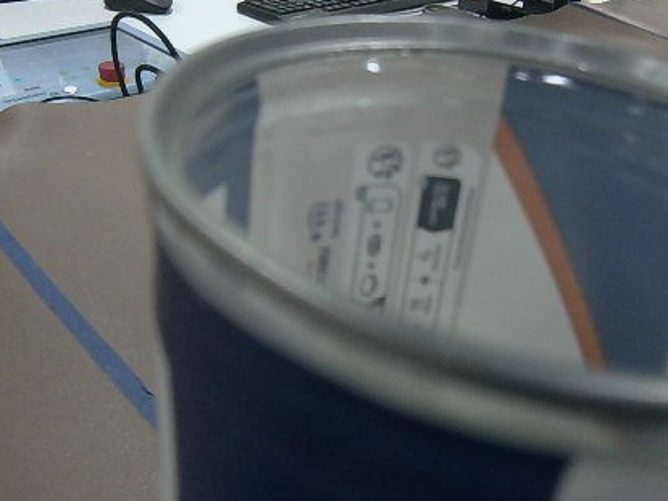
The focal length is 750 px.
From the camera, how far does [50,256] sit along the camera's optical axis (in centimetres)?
41.9

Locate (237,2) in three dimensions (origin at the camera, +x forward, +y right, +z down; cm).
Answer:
(126.3, -16.5, -42.6)

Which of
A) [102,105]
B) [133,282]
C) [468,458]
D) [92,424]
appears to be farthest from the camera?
[102,105]

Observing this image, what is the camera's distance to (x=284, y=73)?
0.550 feet

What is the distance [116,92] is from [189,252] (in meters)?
0.750

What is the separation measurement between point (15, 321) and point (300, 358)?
311 mm

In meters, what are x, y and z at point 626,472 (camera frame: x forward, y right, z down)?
(0.108, 0.042, 0.032)

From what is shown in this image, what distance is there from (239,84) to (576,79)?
86mm

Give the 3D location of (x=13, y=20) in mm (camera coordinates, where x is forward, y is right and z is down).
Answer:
(1083, -467, -337)

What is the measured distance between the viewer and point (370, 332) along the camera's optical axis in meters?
0.101

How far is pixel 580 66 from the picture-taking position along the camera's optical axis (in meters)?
0.188

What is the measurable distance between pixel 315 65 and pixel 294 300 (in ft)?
0.278

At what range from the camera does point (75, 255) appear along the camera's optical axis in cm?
42.2

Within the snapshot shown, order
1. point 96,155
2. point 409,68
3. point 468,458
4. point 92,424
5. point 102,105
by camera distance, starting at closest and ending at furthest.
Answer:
point 468,458, point 409,68, point 92,424, point 96,155, point 102,105

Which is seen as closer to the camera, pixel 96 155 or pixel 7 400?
pixel 7 400

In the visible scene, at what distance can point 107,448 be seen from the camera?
31.0 centimetres

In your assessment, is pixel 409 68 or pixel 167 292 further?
pixel 409 68

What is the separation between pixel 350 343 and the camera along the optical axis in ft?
0.330

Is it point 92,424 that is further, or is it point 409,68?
point 92,424

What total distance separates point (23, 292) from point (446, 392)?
34.0 cm

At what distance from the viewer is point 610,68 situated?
0.191 m

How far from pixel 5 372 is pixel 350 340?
287mm

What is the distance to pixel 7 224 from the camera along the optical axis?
0.444 m
